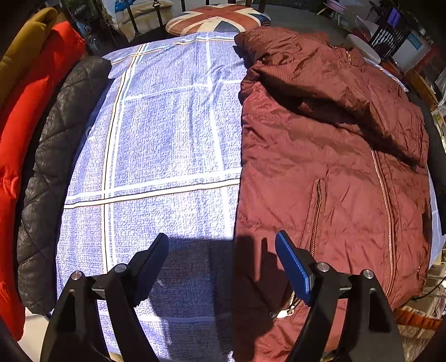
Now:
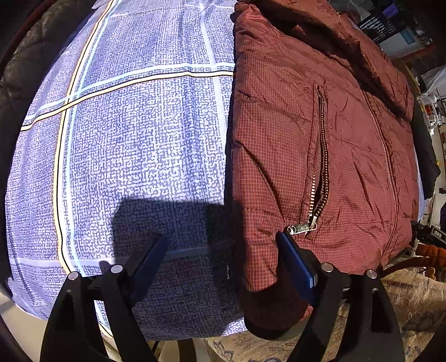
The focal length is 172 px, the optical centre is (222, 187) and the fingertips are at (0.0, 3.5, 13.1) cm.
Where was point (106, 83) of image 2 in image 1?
[133, 188]
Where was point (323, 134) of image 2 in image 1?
[314, 239]
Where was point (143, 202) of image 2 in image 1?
[172, 288]
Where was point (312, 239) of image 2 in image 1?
[290, 319]
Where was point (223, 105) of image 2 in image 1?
[229, 217]
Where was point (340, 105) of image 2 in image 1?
[340, 194]
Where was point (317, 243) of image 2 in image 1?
[294, 322]
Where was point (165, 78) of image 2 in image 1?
[182, 191]
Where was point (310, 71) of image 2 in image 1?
[313, 163]
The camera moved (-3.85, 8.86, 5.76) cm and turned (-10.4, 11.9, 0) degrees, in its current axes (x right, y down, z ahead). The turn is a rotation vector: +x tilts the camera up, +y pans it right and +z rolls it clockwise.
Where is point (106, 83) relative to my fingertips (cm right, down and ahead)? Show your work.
Same point in image 1: (133, 188)
Lens distortion: too large to triangulate
Estimated depth ≈ 14.2 cm
Right of the camera ≈ -14.1 cm
Down from the camera ≈ -12.7 cm
From the fingertips = (right, down, depth) − fingertips = (-14.1, -12.7, 14.2) − (0.0, 3.5, 13.1) = (-14.1, -16.2, 1.1) cm
Between the fingers? no
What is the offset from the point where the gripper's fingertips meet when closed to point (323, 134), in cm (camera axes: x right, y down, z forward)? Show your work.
Same point in image 1: (314, 239)
Lens distortion: too large to triangulate
Estimated depth ≈ 15.9 cm
Right of the camera ≈ 11.2 cm
Down from the camera ≈ -5.8 cm
From the fingertips = (right, down, depth) − fingertips = (11.2, -5.8, 15.9) − (0.0, 3.5, 13.1) = (11.2, -9.3, 2.8) cm
Between the fingers? no
